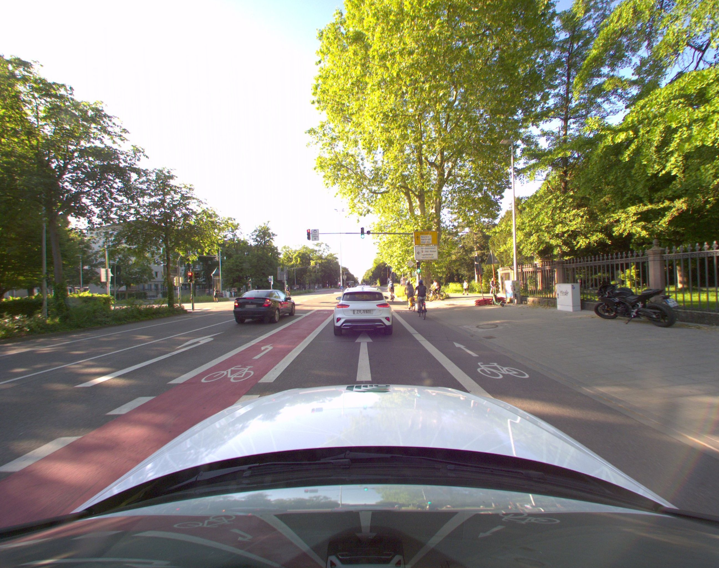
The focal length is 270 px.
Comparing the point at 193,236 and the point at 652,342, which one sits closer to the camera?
the point at 652,342

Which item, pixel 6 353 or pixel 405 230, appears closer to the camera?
pixel 6 353

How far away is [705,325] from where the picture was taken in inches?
252

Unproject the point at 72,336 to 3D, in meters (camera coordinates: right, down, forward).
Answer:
(-11.69, 2.11, 10.76)

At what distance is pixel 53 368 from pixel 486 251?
7597 cm

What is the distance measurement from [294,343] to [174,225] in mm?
15352

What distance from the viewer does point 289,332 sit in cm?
906

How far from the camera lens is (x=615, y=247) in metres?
31.2

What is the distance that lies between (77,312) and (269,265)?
52319 millimetres

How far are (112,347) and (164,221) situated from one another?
1242cm

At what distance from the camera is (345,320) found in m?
7.67

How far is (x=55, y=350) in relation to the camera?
743cm

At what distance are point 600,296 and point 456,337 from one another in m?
4.52

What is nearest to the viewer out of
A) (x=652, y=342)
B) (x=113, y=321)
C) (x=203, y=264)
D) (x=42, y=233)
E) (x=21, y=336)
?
(x=652, y=342)

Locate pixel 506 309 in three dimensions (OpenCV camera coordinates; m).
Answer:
(6.53, 1.22, 12.33)

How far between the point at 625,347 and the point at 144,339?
41.6 feet

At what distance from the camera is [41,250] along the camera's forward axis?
16274 millimetres

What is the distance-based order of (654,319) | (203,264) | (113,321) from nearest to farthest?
1. (654,319)
2. (113,321)
3. (203,264)

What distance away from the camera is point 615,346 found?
557cm

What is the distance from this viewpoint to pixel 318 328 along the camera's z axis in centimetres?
976

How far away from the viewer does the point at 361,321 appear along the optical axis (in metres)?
7.58

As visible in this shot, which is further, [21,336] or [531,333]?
[21,336]

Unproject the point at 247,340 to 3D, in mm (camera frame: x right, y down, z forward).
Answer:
(-3369, 1648, 7732)
